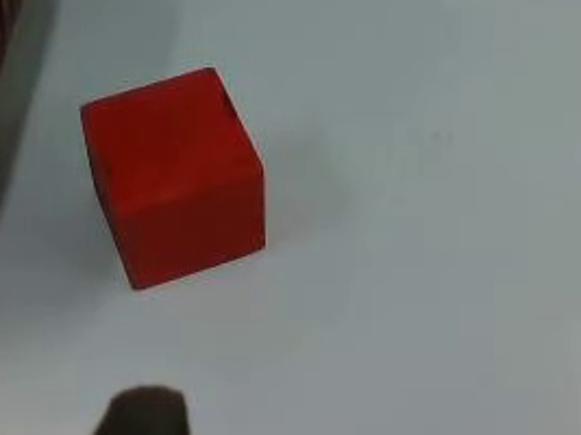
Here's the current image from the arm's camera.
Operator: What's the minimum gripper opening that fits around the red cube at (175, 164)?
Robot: About 5.2 centimetres.
